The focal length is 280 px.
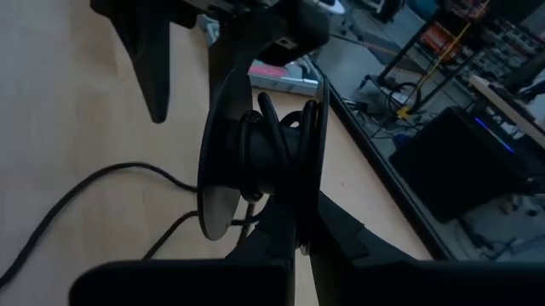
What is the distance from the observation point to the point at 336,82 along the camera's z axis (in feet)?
8.425

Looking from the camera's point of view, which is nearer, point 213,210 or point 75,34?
point 213,210

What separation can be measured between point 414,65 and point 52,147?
350.7 cm

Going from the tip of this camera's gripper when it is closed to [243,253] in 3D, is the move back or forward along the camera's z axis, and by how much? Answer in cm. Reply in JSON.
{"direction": "back", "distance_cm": 4.9}

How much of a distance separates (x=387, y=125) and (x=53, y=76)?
7.983 ft

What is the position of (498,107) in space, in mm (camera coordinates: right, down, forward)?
(1470, -311, 1802)

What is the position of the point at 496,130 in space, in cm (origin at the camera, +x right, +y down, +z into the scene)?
(157.3, -17.3, 195.1)

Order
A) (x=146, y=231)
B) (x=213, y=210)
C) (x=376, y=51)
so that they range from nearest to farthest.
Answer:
(x=213, y=210)
(x=146, y=231)
(x=376, y=51)

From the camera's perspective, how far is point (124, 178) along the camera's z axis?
238 millimetres

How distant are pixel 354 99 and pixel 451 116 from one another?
862 mm

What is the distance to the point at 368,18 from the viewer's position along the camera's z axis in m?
3.847

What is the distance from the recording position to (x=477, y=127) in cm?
179.9

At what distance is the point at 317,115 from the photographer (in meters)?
0.107

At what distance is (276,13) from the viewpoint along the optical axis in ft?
0.600

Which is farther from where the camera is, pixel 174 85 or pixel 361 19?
pixel 361 19

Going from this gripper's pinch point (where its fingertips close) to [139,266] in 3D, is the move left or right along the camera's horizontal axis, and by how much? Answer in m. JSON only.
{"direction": "left", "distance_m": 0.028}

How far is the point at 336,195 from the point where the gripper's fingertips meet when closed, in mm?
261

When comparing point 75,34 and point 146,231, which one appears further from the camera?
point 75,34

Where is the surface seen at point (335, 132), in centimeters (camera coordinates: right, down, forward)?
(9.9, -3.7, 45.7)

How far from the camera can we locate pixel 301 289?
0.251 m

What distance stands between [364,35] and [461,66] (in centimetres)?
158.1

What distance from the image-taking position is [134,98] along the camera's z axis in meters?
0.300

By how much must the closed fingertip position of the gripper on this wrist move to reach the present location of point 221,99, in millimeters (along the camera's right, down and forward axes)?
(-32, -41, 3)

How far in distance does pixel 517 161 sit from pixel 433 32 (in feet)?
4.851

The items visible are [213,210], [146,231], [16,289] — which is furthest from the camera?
[146,231]

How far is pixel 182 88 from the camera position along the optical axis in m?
0.347

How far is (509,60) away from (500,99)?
1.583 m
